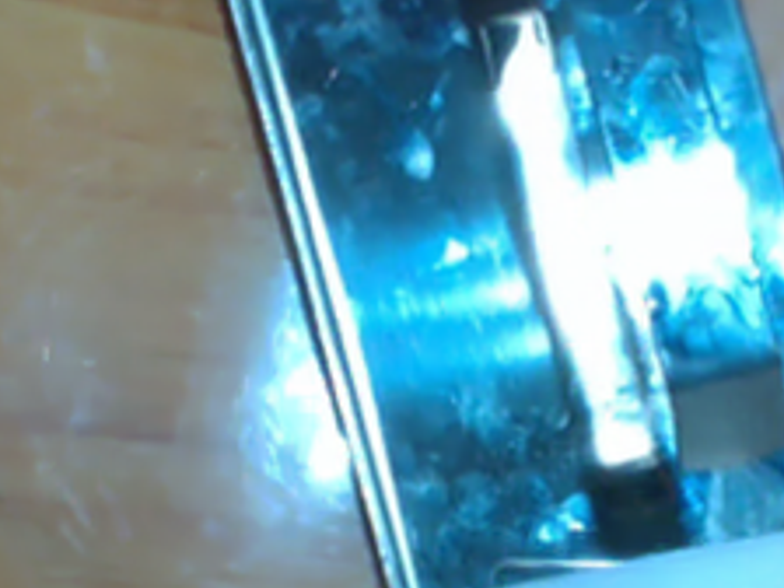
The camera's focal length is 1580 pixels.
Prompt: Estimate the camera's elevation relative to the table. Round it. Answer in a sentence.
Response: The camera is at 31 cm.

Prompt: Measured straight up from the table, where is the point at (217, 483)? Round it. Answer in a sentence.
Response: It's 0 cm up.

